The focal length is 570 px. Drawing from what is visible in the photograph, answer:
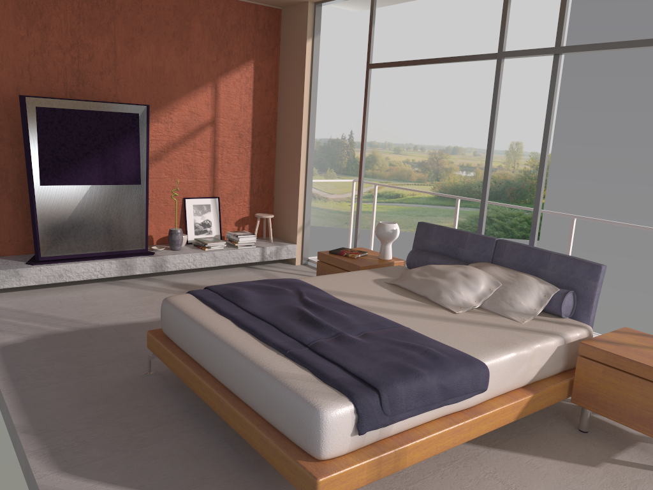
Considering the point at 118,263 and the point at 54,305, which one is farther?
the point at 118,263

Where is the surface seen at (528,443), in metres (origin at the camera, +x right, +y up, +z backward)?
(1.17, -1.14, -3.27)

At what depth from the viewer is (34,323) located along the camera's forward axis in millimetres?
4663

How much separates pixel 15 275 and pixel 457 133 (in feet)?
66.9

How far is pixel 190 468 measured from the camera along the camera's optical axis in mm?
2837

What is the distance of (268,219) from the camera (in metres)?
7.14

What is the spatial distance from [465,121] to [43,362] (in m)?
21.5

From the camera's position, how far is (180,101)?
648 centimetres

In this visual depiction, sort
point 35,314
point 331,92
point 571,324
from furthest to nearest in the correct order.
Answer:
point 331,92
point 35,314
point 571,324

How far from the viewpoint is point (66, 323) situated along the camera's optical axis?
15.4 feet

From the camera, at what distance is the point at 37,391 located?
353 cm

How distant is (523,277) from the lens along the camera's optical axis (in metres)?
3.91

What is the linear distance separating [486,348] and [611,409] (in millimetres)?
822

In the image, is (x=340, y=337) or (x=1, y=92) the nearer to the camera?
(x=340, y=337)

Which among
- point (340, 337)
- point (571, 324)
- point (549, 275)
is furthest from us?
point (549, 275)

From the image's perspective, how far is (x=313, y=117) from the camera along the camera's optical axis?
6892mm

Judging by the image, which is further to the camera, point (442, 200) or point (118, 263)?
point (442, 200)

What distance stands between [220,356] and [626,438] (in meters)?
2.46

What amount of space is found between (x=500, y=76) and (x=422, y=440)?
10.7 ft

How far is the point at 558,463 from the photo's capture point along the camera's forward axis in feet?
10.1

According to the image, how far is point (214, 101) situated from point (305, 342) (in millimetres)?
4522

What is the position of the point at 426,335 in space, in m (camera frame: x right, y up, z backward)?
(0.58, -0.53, -3.28)

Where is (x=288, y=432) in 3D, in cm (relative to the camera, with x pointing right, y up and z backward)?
(-17, -84, -254)
